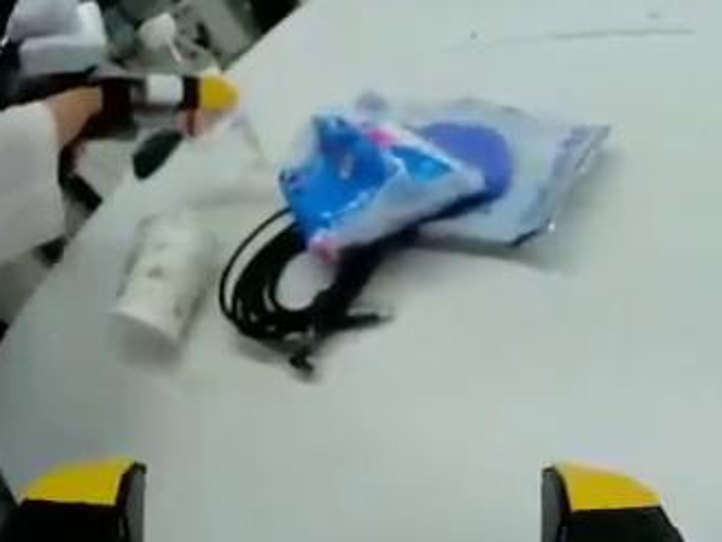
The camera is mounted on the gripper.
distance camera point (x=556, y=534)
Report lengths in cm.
8 cm

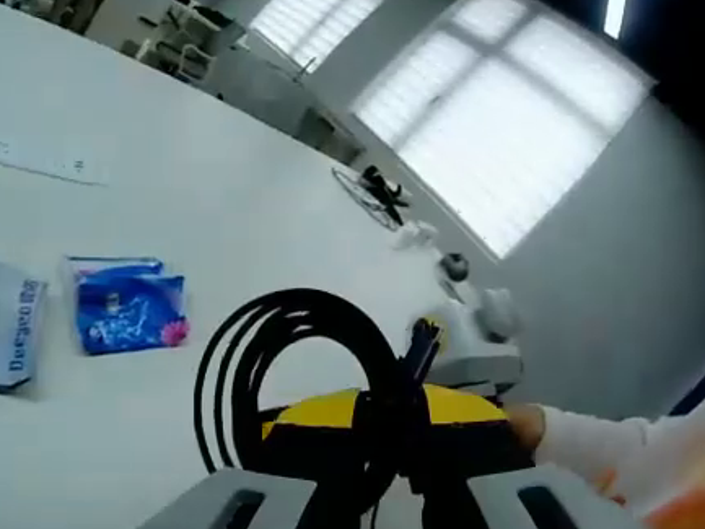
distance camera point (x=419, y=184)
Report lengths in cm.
235 cm

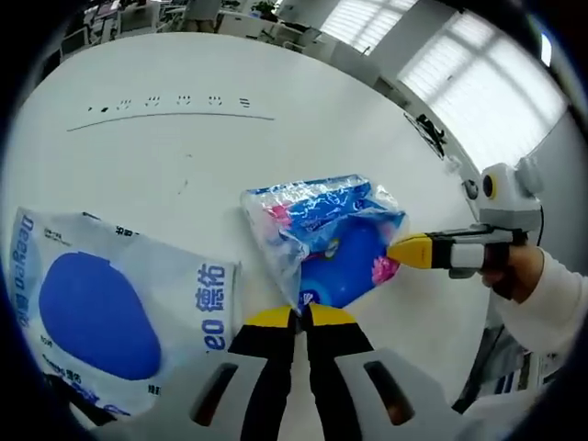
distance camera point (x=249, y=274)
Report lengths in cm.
13 cm

